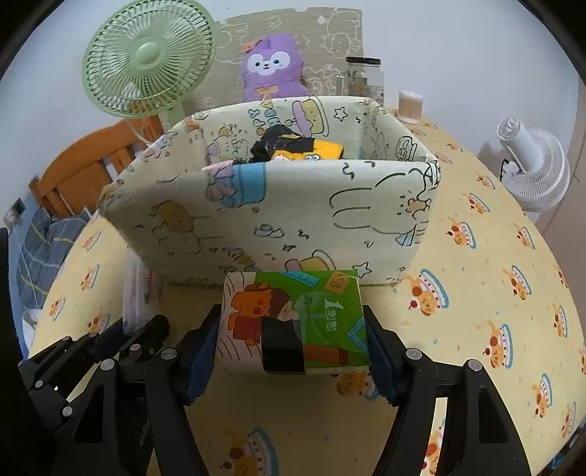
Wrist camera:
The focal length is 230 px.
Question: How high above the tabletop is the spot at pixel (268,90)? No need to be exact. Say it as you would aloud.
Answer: seven centimetres

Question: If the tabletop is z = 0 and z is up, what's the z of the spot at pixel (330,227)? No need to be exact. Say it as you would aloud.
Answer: six centimetres

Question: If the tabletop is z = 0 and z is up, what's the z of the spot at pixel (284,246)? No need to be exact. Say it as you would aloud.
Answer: five centimetres

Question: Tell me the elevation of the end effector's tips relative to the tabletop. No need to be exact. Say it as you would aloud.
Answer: two centimetres

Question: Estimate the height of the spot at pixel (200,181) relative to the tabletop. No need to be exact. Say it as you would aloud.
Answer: ten centimetres

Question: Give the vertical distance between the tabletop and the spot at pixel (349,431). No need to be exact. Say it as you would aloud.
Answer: zero centimetres

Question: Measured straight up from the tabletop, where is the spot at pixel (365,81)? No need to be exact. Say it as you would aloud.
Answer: nine centimetres

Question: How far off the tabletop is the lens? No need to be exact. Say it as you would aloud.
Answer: fourteen centimetres

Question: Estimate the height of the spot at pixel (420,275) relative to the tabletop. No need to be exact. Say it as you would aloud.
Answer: zero centimetres

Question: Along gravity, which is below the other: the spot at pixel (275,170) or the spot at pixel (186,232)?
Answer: the spot at pixel (186,232)

